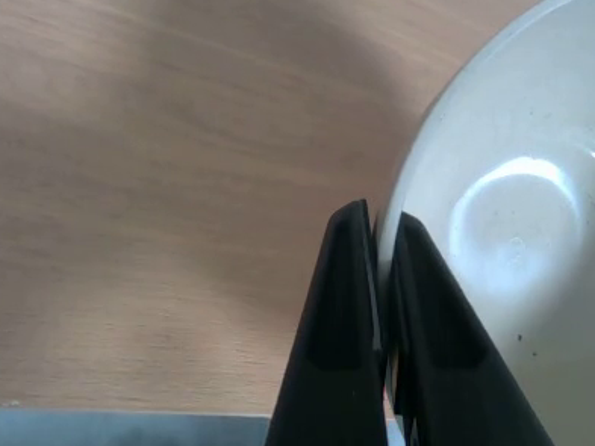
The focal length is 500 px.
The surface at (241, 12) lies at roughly 223mm from the camera.
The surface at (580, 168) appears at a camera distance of 161mm.
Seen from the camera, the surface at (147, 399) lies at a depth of 153mm.
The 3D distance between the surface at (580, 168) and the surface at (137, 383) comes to 161mm.
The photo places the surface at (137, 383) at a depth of 153mm.
